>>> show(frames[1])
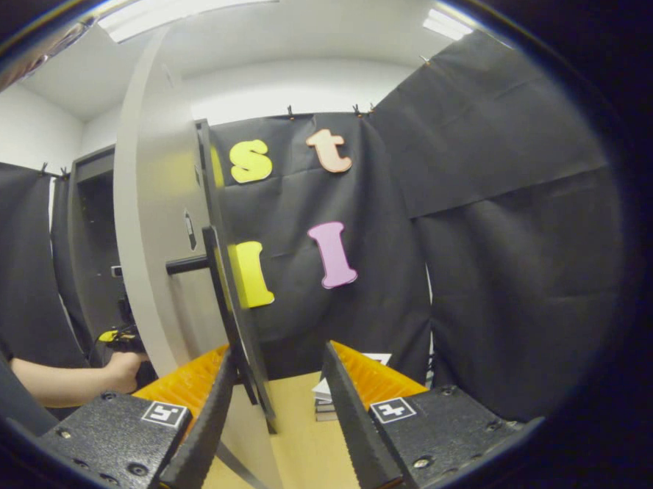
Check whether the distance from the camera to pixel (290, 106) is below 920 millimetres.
no
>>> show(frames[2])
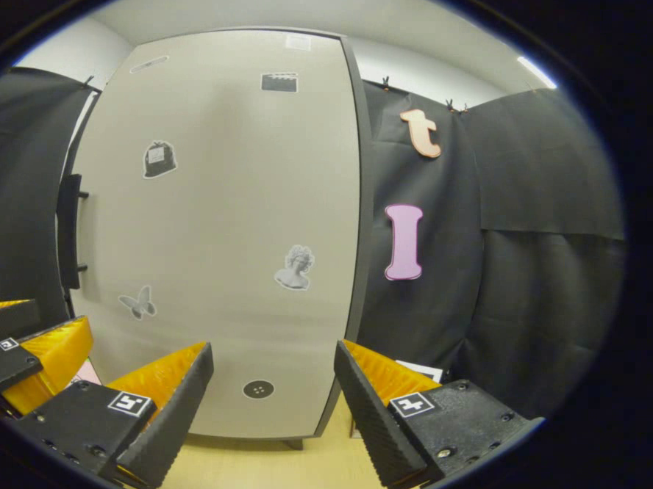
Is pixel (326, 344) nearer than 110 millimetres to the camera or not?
no
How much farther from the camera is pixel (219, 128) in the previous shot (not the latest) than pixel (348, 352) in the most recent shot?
1048 millimetres
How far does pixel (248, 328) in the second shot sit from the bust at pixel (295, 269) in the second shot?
about 92 millimetres
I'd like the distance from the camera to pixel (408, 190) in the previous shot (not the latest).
about 1255 millimetres
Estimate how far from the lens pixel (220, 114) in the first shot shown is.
about 1213 millimetres
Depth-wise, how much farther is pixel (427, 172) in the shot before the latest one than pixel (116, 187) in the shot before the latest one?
about 997 millimetres
